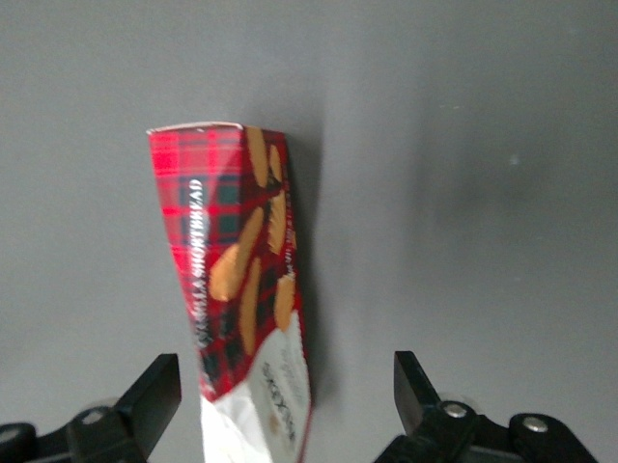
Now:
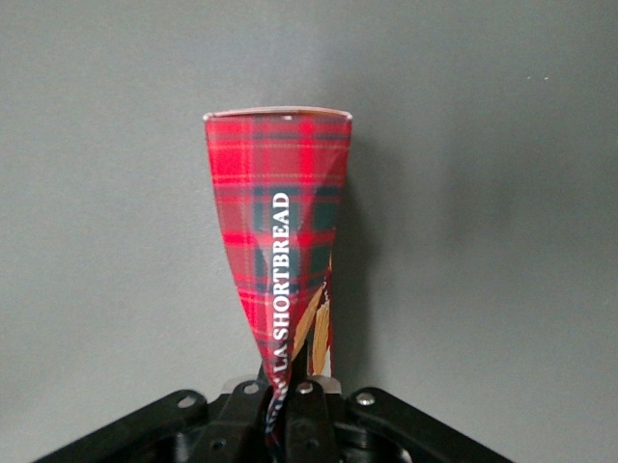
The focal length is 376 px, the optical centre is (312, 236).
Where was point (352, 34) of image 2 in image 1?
[302, 63]
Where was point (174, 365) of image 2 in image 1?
[150, 325]
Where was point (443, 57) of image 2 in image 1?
[374, 85]
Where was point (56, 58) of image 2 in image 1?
[61, 68]
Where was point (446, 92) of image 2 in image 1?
[375, 113]
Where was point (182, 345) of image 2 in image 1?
[157, 310]
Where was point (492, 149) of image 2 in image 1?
[411, 160]
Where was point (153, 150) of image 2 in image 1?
[138, 148]
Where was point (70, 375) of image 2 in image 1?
[62, 332]
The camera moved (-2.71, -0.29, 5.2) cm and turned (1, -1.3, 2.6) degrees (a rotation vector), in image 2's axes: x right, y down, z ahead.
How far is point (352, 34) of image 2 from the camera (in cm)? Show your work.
Same point in image 1: (302, 63)
Lens distortion: small
Without the rotation = (302, 63) rotated by (-1, 1.3, -2.6) degrees = (303, 71)
Shift in x = 303 - 352 = -49 px
Pixels from centre = 303 - 312 = -9 px
Depth = (focal length * move right - pixels from centre * move ahead) / shift = (376 * (-2.71) - (-9) * 5.2) / (-49) = (-1018.96 - (-46.8)) / (-49) = -972.16 / (-49) = 19.8 cm
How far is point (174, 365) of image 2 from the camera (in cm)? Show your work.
Same point in image 1: (150, 325)
Lens distortion: small
Without the rotation = (150, 325) rotated by (-1, 1.3, -2.6) degrees = (164, 338)
Shift in y = 338 - 365 = -27 px
Pixels from centre = 338 - 236 = 102 px
Depth = (focal length * move down - pixels from centre * move ahead) / shift = (376 * (-0.29) - 102 * 5.2) / (-27) = (-109.04 - 530.4) / (-27) = -639.44 / (-27) = 23.7 cm
